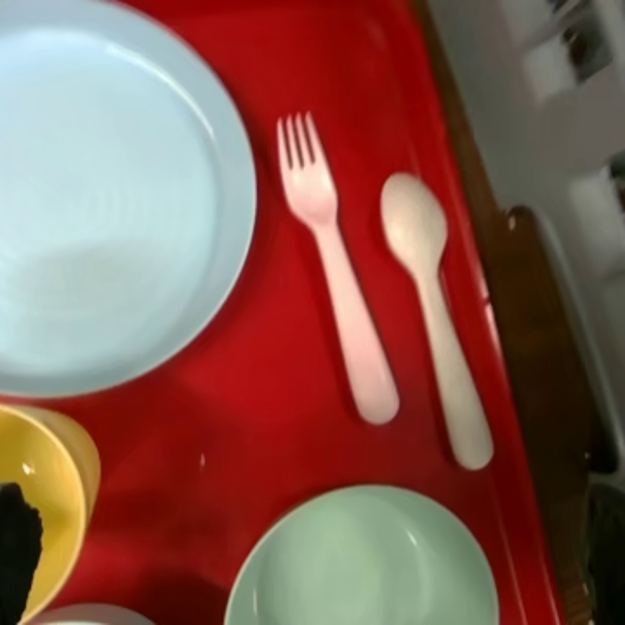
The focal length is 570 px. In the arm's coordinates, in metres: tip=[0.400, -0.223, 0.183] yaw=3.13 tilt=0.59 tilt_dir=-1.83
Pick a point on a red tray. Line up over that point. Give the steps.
Red tray: pixel (231, 434)
Where the gripper would land: (244, 425)
Error right in the image ≈ -0.006 m
Error up in the image ≈ -0.004 m
Image right, in the arm's axes = (cos(yaw), sin(yaw)) = (cos(3.13), sin(3.13)) = (-1.000, 0.012)
Image up, in the arm's axes = (-sin(yaw), cos(yaw)) = (-0.012, -1.000)
Move = error right × image right + error up × image up = -0.006 × (-1.000, 0.012) + (-0.004) × (-0.012, -1.000) = (0.006, 0.004) m
Goal = tip + move = (0.400, -0.223) + (0.006, 0.004) = (0.406, -0.219) m
Length of the move = √(0.006² + 0.004²) = 0.007 m
Lined up already (within 0.02 m)? 0.007 < 0.02, so yes
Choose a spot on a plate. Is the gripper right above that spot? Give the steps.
Plate: pixel (35, 184)
Where the gripper would land: (244, 425)
Error right in the image ≈ -0.102 m
Error up in the image ≈ 0.114 m
Image right, in the arm's axes = (cos(yaw), sin(yaw)) = (cos(3.13), sin(3.13)) = (-1.000, 0.012)
Image up, in the arm's axes = (-sin(yaw), cos(yaw)) = (-0.012, -1.000)
Move = error right × image right + error up × image up = -0.102 × (-1.000, 0.012) + 0.114 × (-0.012, -1.000) = (0.101, -0.115) m
Goal = tip + move = (0.400, -0.223) + (0.101, -0.115) = (0.501, -0.338) m
Length of the move = √(0.101² + (-0.115)²) = 0.153 m
Lined up (within 0.02 m)? 0.153 ≥ 0.02, so no
